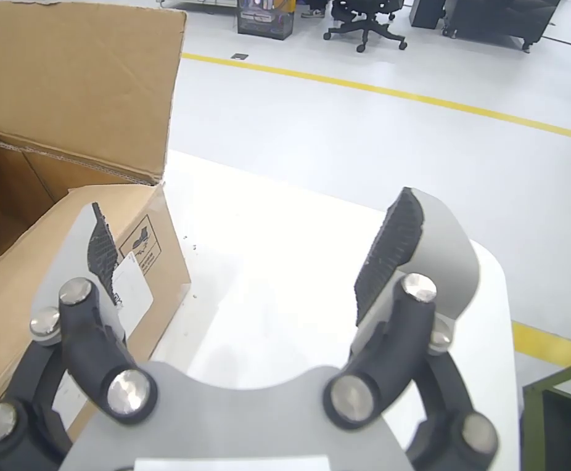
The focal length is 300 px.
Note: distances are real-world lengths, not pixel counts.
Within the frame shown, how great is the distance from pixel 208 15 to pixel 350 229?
3.278m

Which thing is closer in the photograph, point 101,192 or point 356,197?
point 101,192

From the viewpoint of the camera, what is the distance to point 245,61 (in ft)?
6.706

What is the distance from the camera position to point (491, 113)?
5.953 ft

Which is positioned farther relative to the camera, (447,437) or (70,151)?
(70,151)

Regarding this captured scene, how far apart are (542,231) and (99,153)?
1.604 m

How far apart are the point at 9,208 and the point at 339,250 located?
419 millimetres

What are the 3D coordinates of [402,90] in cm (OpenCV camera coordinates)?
(77.4, -94.8, 191.3)

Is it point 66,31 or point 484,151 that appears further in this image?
point 484,151

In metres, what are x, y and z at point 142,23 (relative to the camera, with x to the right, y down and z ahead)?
(-0.099, -0.147, 0.176)

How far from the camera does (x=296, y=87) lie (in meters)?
1.850

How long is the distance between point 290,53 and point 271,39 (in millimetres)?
338

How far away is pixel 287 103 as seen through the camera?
1.727m

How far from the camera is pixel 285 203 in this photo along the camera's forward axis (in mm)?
417

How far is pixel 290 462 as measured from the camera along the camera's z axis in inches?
2.17

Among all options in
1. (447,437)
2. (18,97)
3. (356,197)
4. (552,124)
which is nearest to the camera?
(447,437)

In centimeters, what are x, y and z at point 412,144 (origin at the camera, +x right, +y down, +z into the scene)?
(66.1, -47.1, 156.6)

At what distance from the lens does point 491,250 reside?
119.9cm

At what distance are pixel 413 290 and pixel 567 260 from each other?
60.53 inches

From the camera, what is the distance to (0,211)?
1.091 ft

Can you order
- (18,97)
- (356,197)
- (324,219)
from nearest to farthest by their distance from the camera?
(18,97) < (324,219) < (356,197)

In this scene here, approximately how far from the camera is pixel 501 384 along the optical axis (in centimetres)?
30.4

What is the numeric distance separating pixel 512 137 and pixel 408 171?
776mm
